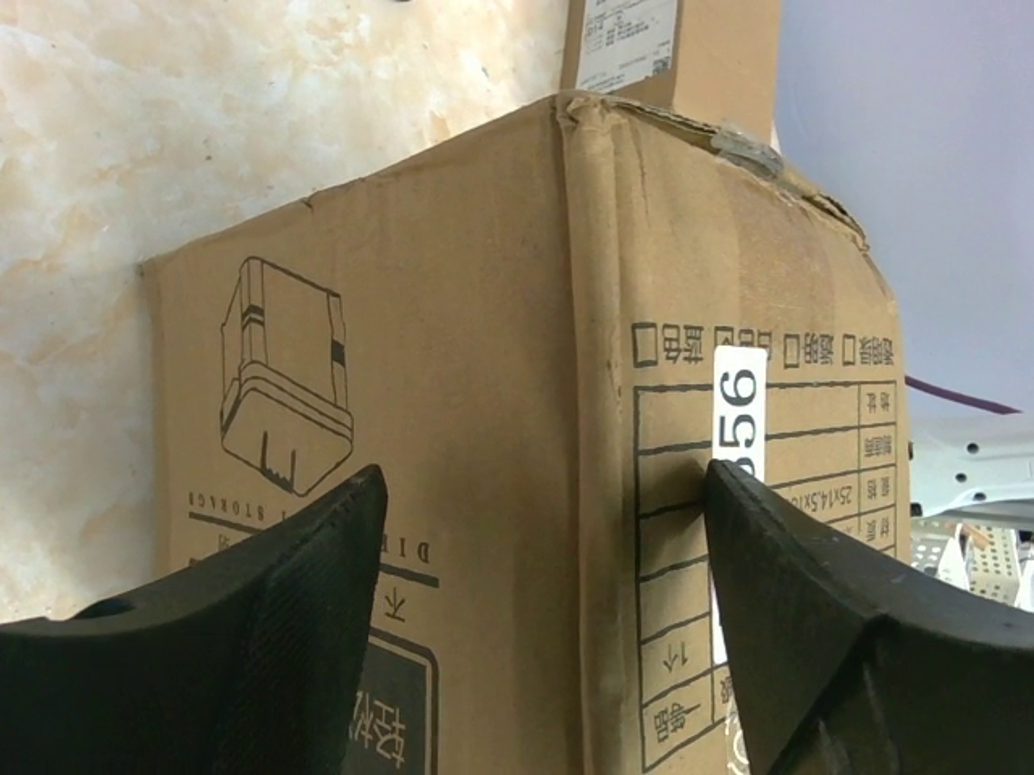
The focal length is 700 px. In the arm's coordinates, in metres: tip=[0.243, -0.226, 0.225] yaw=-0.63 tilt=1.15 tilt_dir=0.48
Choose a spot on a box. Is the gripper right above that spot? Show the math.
Box: pixel (453, 323)
Going straight down, the gripper lands at: (548, 478)
Error right in the image ≈ -0.017 m
Error up in the image ≈ 0.032 m
Image right, in the arm's axes = (cos(yaw), sin(yaw)) = (cos(-0.63), sin(-0.63)) = (0.808, -0.589)
Image up, in the arm's axes = (-sin(yaw), cos(yaw)) = (0.589, 0.808)
Move = error right × image right + error up × image up = -0.017 × (0.808, -0.589) + 0.032 × (0.589, 0.808) = (0.005, 0.036) m
New position = tip + move = (0.243, -0.226) + (0.005, 0.036) = (0.248, -0.190) m
Length of the move = √(0.005² + 0.036²) = 0.036 m
Lined up (within 0.02 m)? 0.036 ≥ 0.02, so no
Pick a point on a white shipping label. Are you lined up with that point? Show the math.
White shipping label: pixel (619, 44)
Going straight down, the gripper lands at: (548, 478)
Error right in the image ≈ 0.219 m
Error up in the image ≈ 0.258 m
Image right, in the arm's axes = (cos(yaw), sin(yaw)) = (cos(-0.63), sin(-0.63)) = (0.808, -0.589)
Image up, in the arm's axes = (-sin(yaw), cos(yaw)) = (0.589, 0.808)
Move = error right × image right + error up × image up = 0.219 × (0.808, -0.589) + 0.258 × (0.589, 0.808) = (0.329, 0.079) m
New position = tip + move = (0.243, -0.226) + (0.329, 0.079) = (0.572, -0.147) m
Length of the move = √(0.329² + 0.079²) = 0.338 m
Lined up (within 0.02 m)? 0.338 ≥ 0.02, so no
